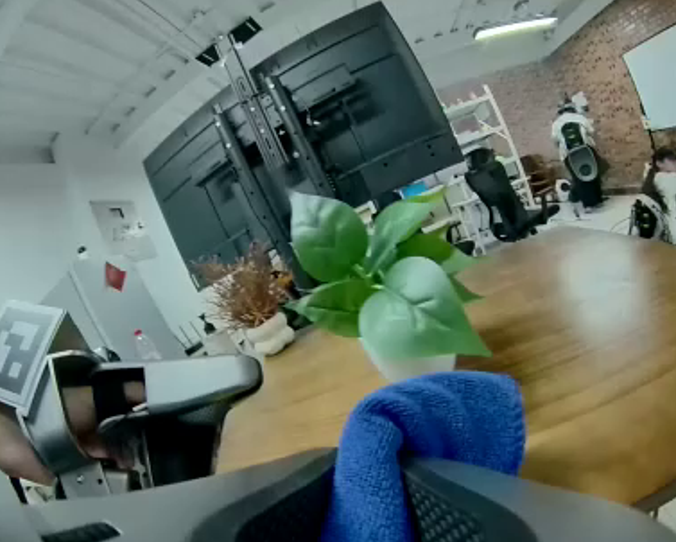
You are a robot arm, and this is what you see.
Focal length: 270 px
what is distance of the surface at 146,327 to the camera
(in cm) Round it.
146 cm
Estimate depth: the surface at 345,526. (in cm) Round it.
6 cm
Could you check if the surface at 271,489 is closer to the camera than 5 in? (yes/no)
Yes
